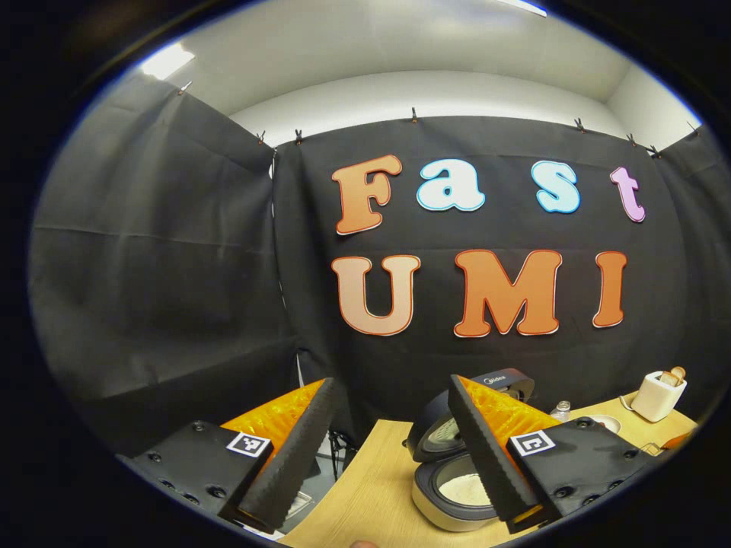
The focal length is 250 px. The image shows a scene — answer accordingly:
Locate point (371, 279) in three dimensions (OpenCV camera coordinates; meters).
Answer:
(0.022, 0.022, 0.820)

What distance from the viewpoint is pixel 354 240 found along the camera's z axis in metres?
0.844

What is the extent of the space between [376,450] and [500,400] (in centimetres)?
73.7

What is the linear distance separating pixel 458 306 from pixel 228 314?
0.721m

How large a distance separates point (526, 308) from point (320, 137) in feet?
3.638

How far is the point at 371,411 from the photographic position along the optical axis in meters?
0.895

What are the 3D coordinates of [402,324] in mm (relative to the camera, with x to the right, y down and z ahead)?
(121, 192, 786)

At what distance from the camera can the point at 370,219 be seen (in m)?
0.823

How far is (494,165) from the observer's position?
0.679 metres

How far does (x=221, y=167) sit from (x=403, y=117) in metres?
0.748

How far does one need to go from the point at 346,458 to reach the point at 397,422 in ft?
2.097

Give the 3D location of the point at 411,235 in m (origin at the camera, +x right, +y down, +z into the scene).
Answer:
(0.149, -0.143, 0.773)

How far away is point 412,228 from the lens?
2.534 feet

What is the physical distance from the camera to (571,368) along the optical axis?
1.822 feet

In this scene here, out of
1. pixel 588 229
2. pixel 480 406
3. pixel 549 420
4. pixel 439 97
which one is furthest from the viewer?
pixel 439 97

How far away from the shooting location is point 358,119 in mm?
875

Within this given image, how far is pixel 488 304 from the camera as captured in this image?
67.7 centimetres

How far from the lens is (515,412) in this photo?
8.3 cm

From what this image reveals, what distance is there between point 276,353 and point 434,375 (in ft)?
1.916

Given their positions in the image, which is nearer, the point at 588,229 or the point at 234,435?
the point at 234,435

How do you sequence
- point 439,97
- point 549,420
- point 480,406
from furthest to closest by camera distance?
point 439,97 > point 480,406 > point 549,420

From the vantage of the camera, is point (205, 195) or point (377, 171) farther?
point (377, 171)

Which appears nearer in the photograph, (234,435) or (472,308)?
(234,435)
